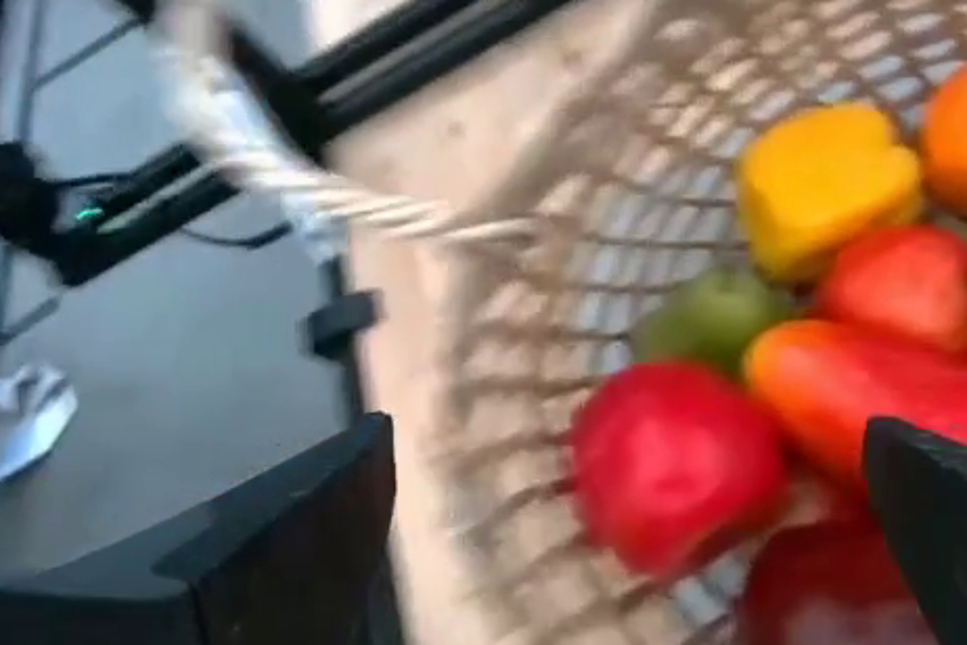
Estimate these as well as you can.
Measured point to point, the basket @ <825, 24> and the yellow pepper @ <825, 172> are 6.3 centimetres apart.
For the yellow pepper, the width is 7.8 centimetres.
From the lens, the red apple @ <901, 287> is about 25.9 centimetres away.
